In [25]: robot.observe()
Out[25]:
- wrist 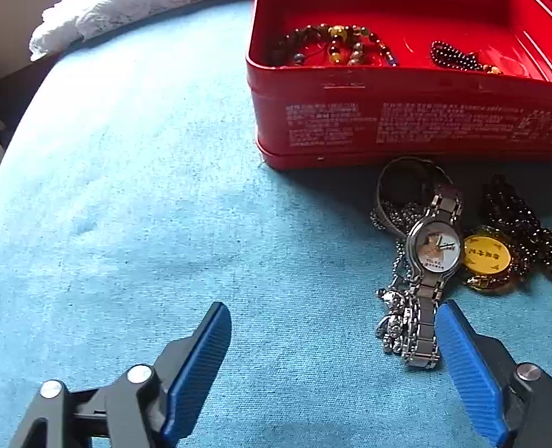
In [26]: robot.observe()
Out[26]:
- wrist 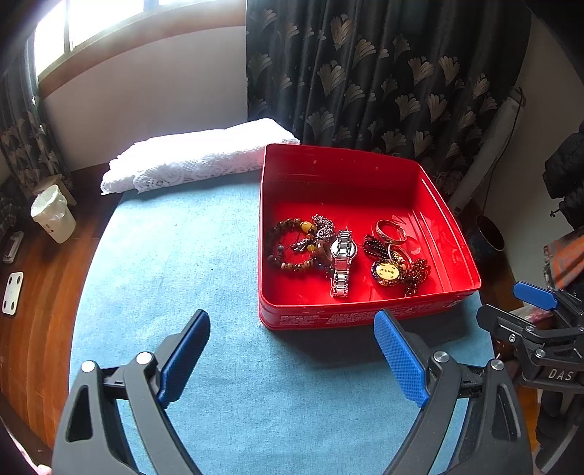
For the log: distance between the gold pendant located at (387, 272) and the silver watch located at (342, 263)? 5.6 centimeters
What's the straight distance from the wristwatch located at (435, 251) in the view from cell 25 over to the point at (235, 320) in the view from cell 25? 9.7 centimeters
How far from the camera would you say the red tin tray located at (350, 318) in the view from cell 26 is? 19.0 centimeters
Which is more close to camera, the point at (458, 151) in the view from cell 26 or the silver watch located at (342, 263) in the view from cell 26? the silver watch located at (342, 263) in the view from cell 26
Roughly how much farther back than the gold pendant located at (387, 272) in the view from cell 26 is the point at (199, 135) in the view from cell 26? 10.8 centimeters
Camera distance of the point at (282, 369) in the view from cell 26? 18.9 centimeters
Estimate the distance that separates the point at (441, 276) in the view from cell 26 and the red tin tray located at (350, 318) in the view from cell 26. 17.4 centimeters
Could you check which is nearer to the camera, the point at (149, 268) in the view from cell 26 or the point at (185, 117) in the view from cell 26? the point at (149, 268) in the view from cell 26
